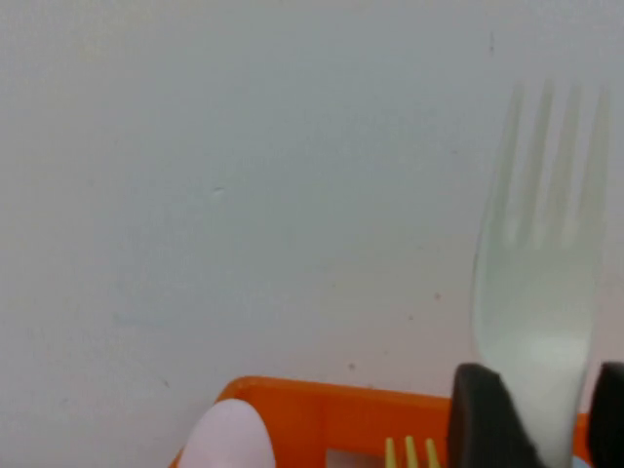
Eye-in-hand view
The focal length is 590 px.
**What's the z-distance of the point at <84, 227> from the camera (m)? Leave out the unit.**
0.309

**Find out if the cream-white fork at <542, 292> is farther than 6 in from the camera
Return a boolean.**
true

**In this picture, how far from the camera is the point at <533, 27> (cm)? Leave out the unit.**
23.0

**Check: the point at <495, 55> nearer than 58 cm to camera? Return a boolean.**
true

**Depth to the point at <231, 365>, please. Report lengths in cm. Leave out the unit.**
31.1

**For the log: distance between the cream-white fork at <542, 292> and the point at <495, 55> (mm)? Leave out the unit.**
100

